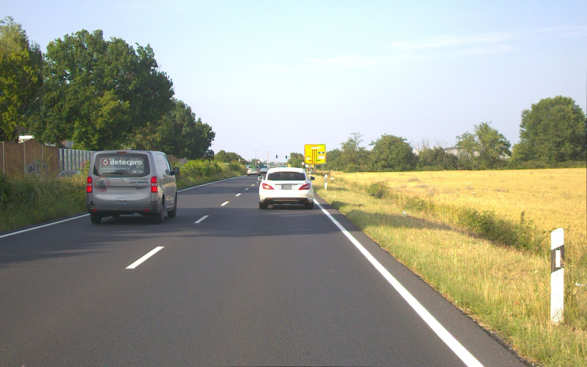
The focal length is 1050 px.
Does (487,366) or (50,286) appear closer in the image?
(487,366)

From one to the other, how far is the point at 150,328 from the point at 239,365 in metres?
2.14

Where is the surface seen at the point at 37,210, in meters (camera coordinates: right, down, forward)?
(-6.90, 0.84, 28.42)

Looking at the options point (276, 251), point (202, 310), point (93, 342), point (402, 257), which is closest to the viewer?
point (93, 342)

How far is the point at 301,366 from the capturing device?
25.9 ft

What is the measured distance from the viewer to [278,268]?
15131mm

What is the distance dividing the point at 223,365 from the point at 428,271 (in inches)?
287

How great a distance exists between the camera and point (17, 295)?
12.2 metres

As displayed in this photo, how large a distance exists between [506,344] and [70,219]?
20451mm

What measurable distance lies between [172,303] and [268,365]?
3.79 m

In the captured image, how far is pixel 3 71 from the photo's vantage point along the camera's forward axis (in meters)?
75.8

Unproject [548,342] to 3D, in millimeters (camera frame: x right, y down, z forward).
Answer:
(2114, 1332, 8603)

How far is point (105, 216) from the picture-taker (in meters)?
26.0

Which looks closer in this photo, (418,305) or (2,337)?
(2,337)

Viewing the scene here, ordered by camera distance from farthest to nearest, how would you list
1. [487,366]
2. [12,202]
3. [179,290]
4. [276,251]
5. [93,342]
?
[12,202] → [276,251] → [179,290] → [93,342] → [487,366]

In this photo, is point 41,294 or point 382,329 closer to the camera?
point 382,329

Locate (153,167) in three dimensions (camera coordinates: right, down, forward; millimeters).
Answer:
(-3315, -303, 25042)

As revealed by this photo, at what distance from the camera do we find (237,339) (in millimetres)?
9085

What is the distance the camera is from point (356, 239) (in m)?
20.9

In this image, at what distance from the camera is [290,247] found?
18.7 m

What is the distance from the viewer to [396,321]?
10235 millimetres

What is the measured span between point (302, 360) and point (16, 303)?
4426 millimetres

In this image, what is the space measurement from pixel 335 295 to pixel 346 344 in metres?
3.18
